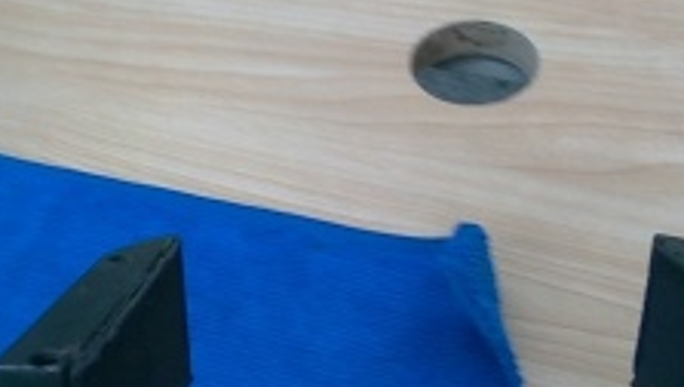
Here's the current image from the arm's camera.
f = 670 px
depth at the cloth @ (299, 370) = 189 millimetres
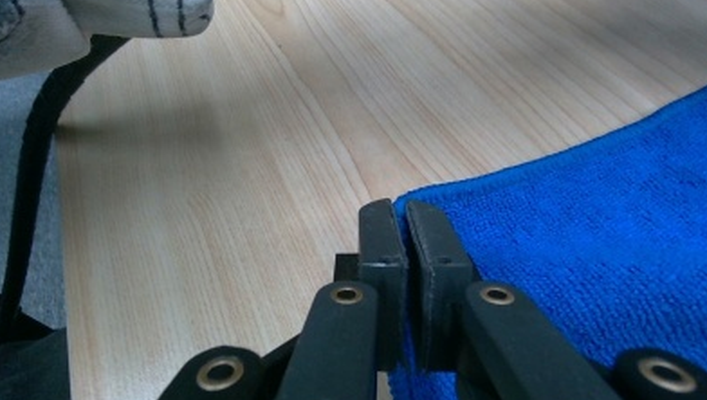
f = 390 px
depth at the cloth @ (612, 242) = 116 millimetres
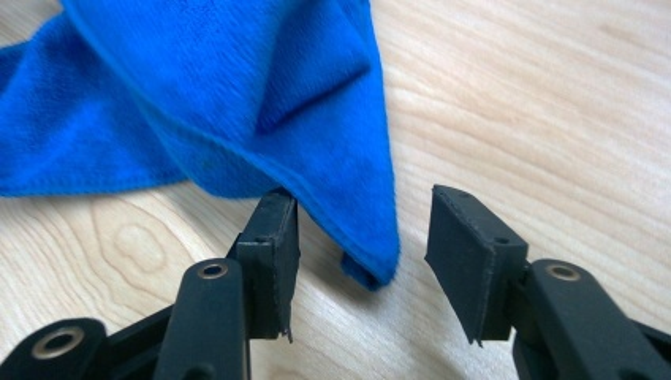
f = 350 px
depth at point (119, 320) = 112 millimetres
